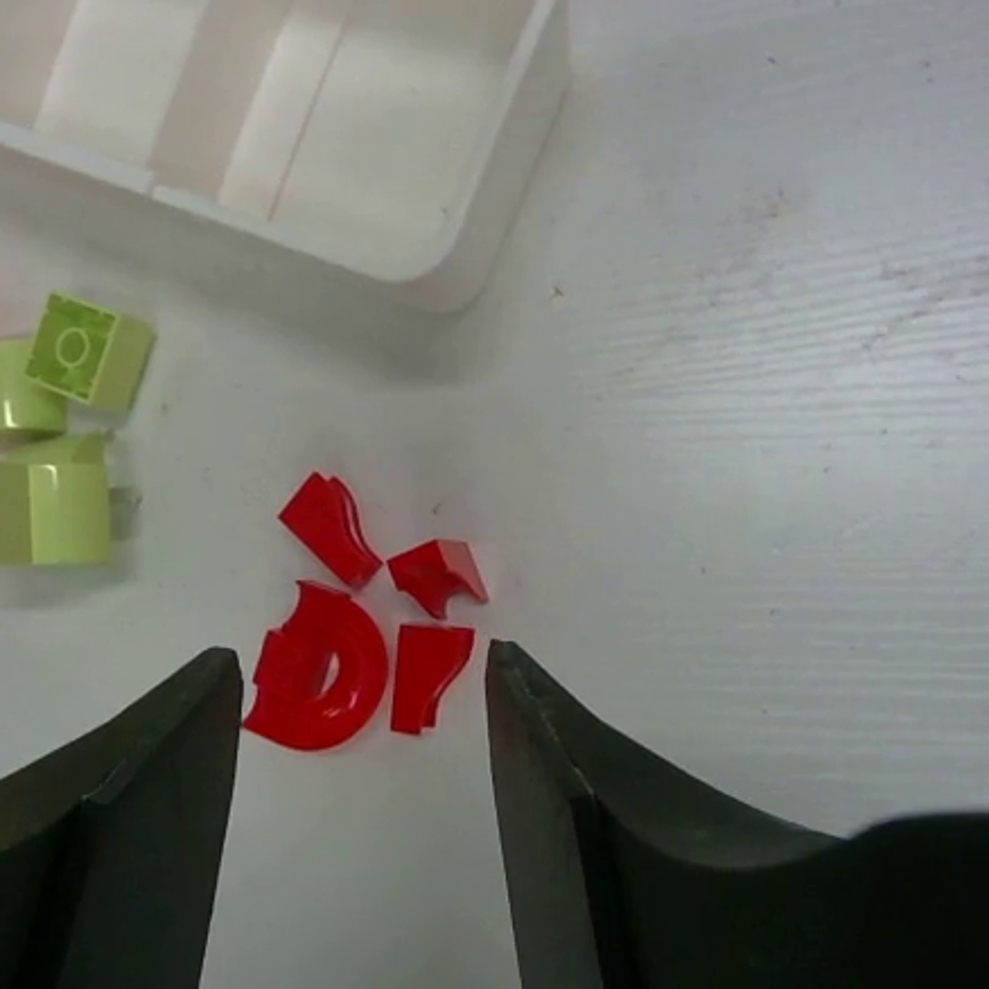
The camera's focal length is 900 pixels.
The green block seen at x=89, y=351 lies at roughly 29.3 centimetres from the camera.
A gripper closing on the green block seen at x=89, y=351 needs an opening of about 3.6 centimetres.
